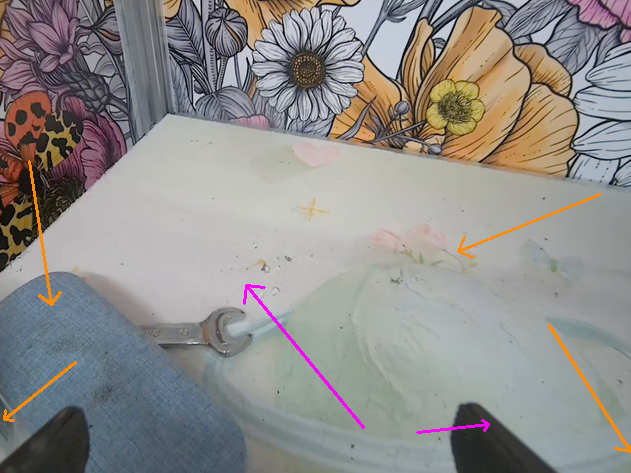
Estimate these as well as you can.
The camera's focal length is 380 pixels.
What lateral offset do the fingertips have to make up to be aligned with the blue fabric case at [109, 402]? left 7.1 cm
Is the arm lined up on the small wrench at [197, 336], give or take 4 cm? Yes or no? no
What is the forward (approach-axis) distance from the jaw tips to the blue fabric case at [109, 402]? 5.5 cm
